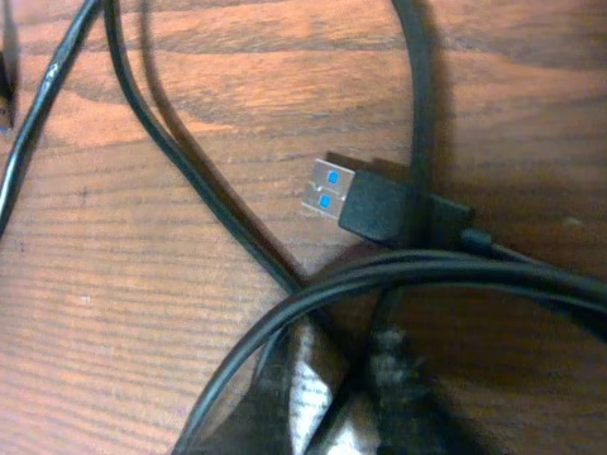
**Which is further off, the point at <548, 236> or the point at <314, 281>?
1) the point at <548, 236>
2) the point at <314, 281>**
2)

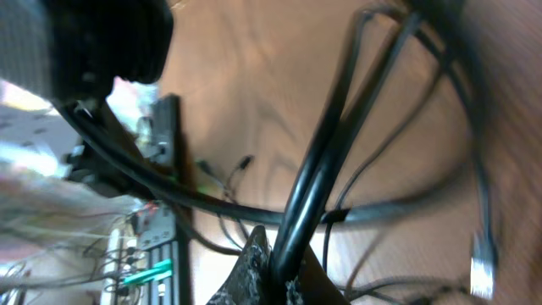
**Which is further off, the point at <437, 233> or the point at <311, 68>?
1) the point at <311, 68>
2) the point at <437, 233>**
1)

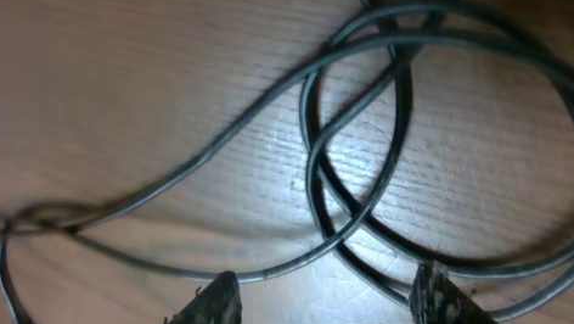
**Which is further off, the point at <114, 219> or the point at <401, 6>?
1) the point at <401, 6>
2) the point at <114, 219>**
2)

